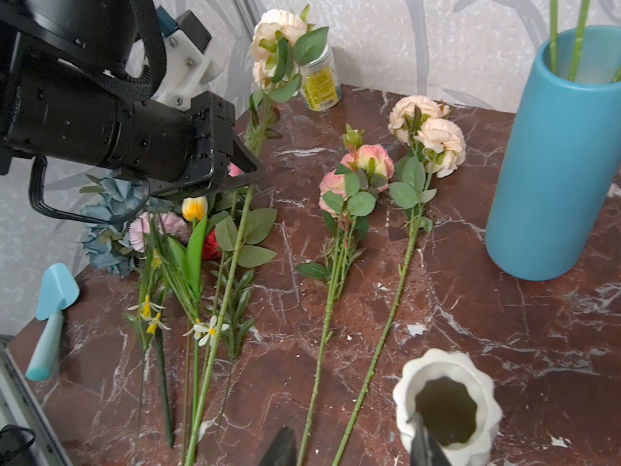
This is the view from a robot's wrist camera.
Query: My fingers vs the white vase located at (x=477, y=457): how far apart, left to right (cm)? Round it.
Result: 6 cm right
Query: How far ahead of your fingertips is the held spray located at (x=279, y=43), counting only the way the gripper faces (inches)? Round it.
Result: 15 in
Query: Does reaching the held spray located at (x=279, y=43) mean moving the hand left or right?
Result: Left
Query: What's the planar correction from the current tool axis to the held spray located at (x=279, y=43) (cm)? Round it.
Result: 9 cm left, then 12 cm up
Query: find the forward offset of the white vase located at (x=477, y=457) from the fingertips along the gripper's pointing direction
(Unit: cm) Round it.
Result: 4 cm
